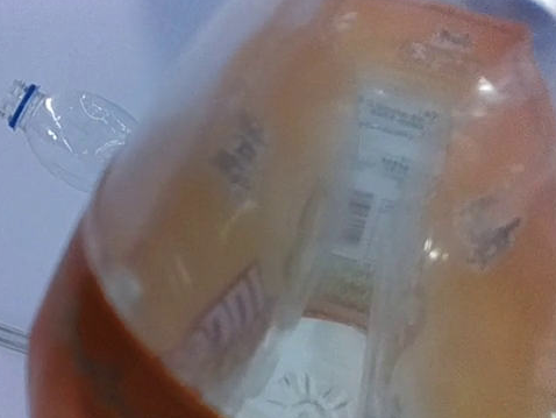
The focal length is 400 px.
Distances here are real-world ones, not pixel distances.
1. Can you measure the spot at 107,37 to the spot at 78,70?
6.4 cm.
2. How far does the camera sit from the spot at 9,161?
51.4 cm.
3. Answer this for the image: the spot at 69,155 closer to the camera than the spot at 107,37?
Yes.
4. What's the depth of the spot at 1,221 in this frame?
54.3 cm.
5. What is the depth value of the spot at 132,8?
51.0 cm.
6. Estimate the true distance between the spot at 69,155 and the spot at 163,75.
40.5 cm.
